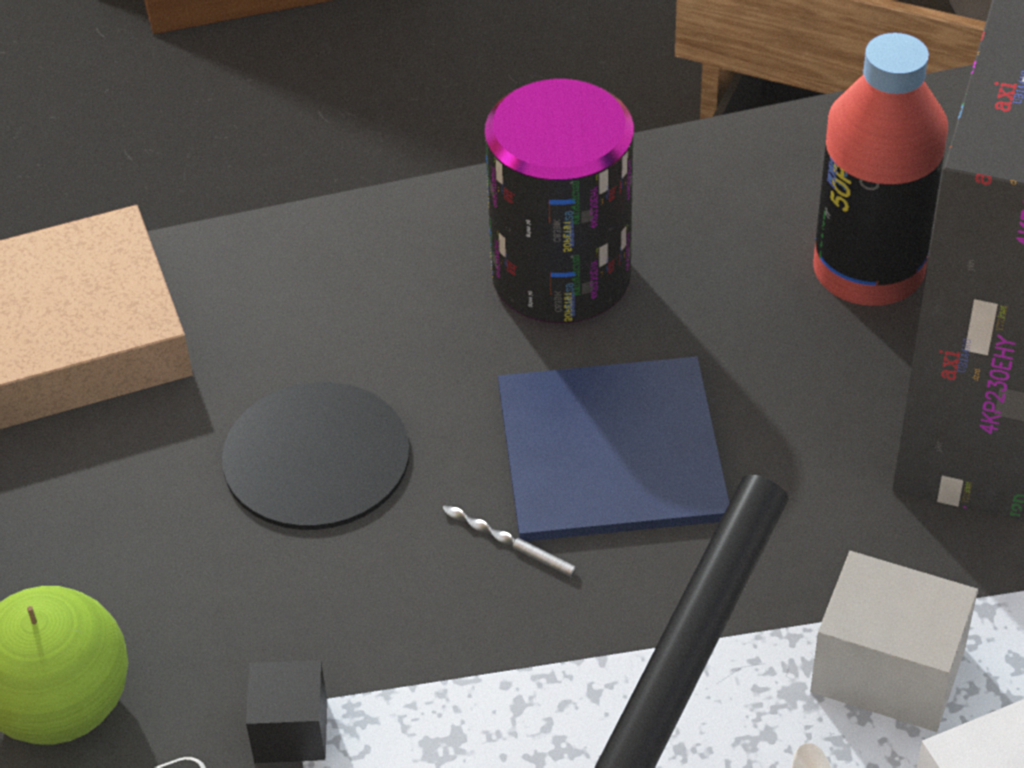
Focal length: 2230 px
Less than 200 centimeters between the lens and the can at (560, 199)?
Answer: yep
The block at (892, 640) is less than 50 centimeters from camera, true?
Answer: nope
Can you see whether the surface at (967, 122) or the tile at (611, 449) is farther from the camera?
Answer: tile at (611, 449)
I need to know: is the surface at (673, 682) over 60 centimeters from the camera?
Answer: yep
